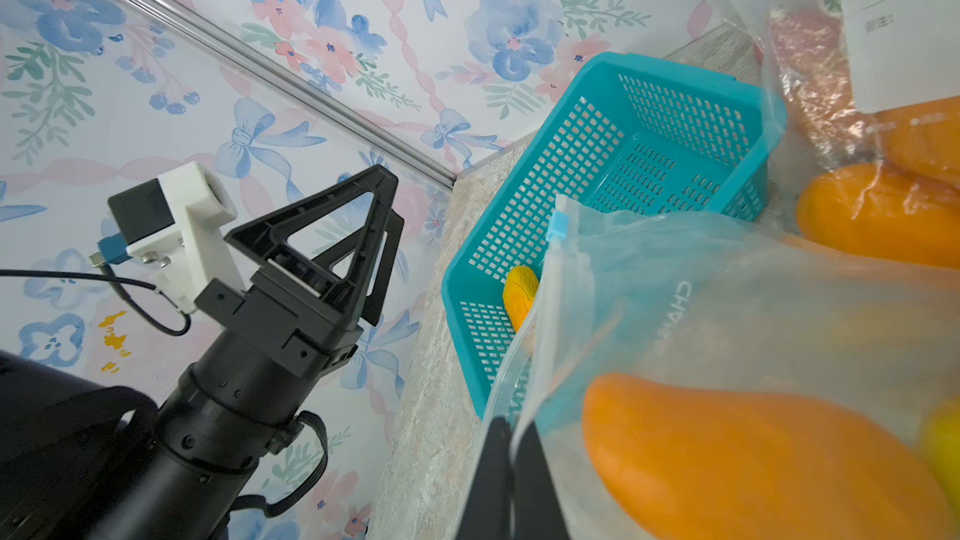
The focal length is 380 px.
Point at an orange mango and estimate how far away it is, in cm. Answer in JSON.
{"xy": [871, 210], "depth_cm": 22.7}
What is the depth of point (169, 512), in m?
0.176
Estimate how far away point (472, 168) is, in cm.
86.8
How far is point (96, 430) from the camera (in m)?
0.167
